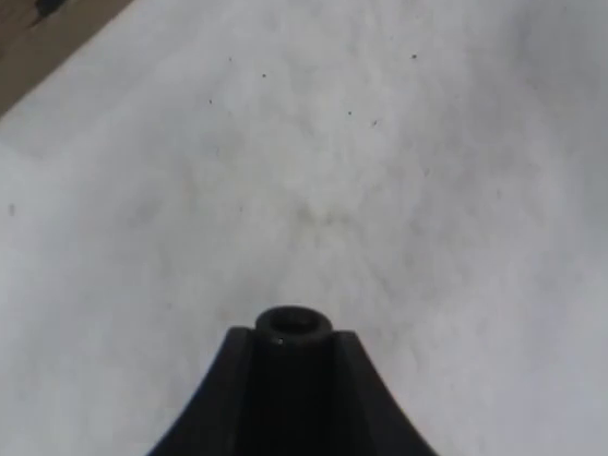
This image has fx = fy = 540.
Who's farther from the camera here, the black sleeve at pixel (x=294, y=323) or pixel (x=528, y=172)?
pixel (x=528, y=172)
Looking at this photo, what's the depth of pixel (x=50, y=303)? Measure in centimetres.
about 24 centimetres
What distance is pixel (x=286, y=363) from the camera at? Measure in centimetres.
about 10 centimetres
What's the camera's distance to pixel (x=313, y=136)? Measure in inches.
about 11 inches
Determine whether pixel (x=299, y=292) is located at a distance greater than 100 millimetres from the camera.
yes
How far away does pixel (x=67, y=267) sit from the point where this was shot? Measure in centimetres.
about 24 centimetres
